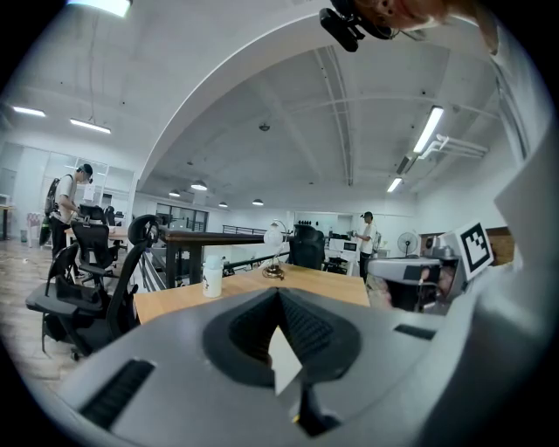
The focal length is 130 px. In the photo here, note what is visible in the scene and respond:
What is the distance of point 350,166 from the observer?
3.82m

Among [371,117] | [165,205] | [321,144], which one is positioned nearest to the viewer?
[371,117]

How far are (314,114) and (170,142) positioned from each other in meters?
2.72

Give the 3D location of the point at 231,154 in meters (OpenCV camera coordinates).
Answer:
(-1.623, -2.369, 4.187)

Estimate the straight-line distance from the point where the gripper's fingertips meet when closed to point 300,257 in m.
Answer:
1.26

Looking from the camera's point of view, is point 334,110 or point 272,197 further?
point 272,197

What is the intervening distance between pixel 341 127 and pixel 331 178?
3.01m

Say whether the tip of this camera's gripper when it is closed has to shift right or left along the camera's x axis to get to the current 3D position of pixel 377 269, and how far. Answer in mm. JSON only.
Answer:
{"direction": "right", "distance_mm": 127}

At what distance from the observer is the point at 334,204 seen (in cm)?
529.6

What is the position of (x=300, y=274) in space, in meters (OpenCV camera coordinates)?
(0.177, 0.410, 0.981)

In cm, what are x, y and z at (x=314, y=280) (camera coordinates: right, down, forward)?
(25.3, 41.5, 87.2)

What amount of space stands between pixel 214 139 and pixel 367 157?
455.8 centimetres

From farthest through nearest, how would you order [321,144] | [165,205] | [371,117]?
[165,205] > [321,144] > [371,117]

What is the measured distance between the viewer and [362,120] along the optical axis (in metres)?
2.03

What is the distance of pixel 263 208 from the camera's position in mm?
6011

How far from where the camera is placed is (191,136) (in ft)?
10.01

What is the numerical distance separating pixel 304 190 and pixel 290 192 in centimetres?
63.0

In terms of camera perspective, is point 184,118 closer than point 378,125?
Yes

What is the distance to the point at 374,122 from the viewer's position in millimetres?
1966

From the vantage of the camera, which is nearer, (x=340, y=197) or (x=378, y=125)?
(x=378, y=125)

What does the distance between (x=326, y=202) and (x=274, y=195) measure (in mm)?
2309

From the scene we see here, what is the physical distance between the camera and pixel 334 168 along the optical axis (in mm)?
4425

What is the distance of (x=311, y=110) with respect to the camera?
2172mm

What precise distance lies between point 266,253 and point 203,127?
5151mm

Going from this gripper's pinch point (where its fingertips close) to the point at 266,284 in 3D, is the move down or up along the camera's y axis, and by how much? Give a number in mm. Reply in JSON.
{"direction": "down", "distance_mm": 318}

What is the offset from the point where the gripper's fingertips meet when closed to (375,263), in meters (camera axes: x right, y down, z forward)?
(0.125, 0.003, 0.043)

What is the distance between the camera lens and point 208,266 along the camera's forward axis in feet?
1.67
